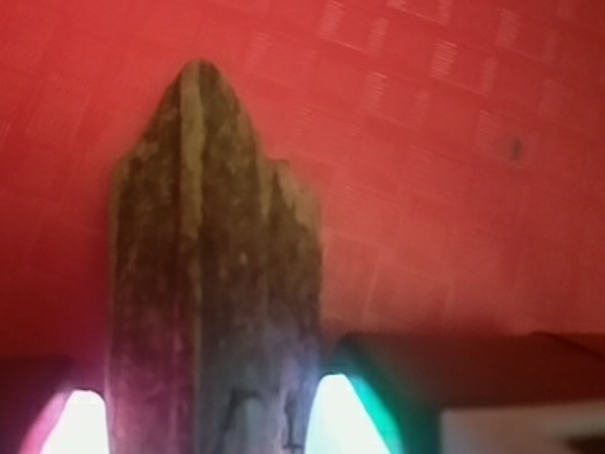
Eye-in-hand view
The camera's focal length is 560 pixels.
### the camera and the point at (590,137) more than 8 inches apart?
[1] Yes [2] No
2

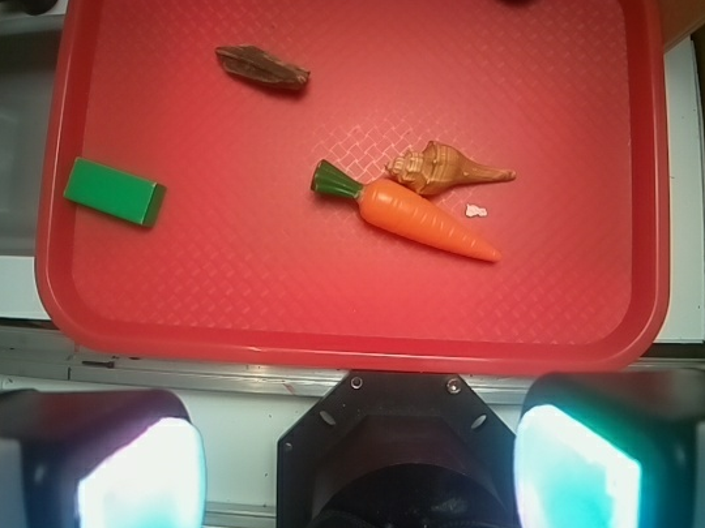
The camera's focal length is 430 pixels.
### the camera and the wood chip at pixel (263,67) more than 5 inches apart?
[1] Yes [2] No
1

